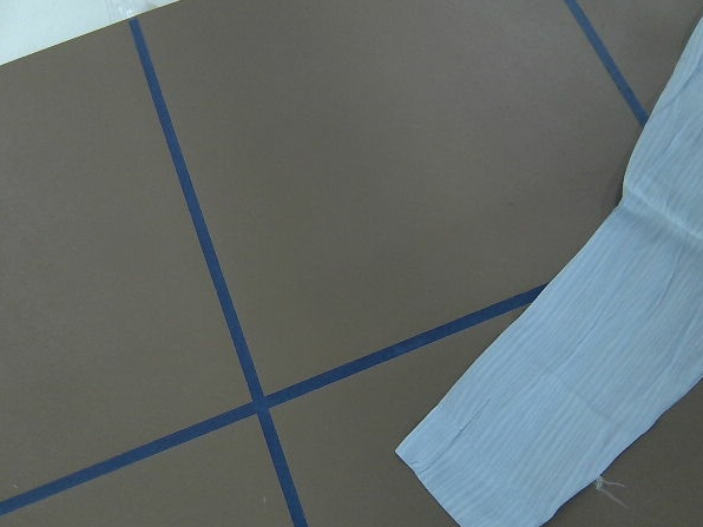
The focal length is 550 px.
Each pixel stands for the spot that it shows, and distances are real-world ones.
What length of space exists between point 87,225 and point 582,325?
43.2cm

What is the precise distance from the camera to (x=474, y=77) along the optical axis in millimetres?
510

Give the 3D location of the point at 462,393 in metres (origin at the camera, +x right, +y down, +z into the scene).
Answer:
(0.088, 0.103, 0.435)

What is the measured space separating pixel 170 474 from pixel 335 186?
10.73 inches

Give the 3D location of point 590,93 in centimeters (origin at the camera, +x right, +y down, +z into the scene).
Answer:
(21.8, -15.5, 50.0)

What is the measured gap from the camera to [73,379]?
1.485ft

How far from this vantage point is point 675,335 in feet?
1.435

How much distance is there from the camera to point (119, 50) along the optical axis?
0.538 metres

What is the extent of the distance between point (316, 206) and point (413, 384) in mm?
173

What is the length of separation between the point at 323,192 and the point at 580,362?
255 millimetres

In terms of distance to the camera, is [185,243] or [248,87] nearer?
[185,243]

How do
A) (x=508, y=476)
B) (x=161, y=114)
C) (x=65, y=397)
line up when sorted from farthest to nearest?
(x=161, y=114) → (x=65, y=397) → (x=508, y=476)

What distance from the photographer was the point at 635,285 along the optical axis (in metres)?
0.450

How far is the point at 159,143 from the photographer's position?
0.508 m

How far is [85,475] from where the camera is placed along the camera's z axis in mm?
432

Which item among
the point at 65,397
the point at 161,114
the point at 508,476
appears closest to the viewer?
the point at 508,476

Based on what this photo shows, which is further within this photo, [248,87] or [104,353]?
[248,87]

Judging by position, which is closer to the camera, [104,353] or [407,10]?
[104,353]

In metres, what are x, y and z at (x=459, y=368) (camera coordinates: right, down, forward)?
(0.087, 0.084, 0.440)

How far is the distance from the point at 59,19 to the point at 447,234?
0.556 meters

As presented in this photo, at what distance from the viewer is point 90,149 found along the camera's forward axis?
510mm

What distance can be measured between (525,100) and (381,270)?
0.680ft

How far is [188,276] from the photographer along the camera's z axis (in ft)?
1.548
